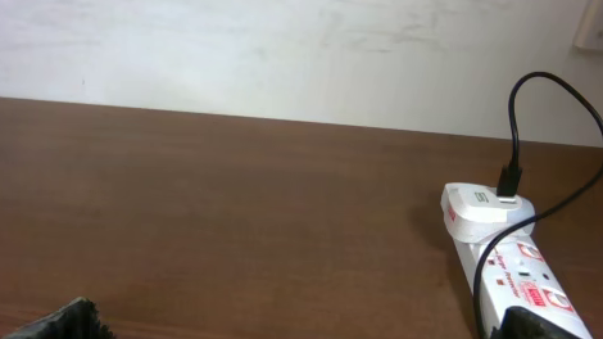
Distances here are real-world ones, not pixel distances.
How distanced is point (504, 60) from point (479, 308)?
0.393m

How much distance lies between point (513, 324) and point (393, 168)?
43.8 centimetres

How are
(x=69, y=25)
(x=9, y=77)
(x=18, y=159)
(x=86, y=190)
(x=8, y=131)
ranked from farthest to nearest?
(x=9, y=77), (x=69, y=25), (x=8, y=131), (x=18, y=159), (x=86, y=190)

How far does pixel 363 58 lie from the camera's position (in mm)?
581

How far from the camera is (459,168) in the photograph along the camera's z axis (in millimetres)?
531

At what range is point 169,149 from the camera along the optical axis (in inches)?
20.76

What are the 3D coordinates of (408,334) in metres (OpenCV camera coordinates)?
(0.077, 0.119, 0.299)

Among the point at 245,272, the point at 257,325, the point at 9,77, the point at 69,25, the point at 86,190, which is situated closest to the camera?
the point at 257,325

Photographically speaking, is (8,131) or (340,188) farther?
(8,131)

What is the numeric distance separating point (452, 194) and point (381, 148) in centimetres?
20.6

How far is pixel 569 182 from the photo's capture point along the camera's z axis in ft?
1.692

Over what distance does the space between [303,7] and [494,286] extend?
0.415 m

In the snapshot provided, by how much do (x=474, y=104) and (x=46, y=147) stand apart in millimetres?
576

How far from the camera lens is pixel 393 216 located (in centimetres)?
42.9

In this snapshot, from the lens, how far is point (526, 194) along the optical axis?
483 mm

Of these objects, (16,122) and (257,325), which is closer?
(257,325)

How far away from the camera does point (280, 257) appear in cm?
36.3

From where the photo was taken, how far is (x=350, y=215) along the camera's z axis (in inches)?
16.79

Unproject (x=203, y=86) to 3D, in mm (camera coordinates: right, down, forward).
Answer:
(-145, -122, 616)

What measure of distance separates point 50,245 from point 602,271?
0.491 m

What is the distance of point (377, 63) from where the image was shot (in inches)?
22.98

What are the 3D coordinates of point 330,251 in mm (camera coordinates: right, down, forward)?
(26, 73, 375)

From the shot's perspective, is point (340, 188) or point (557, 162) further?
point (557, 162)
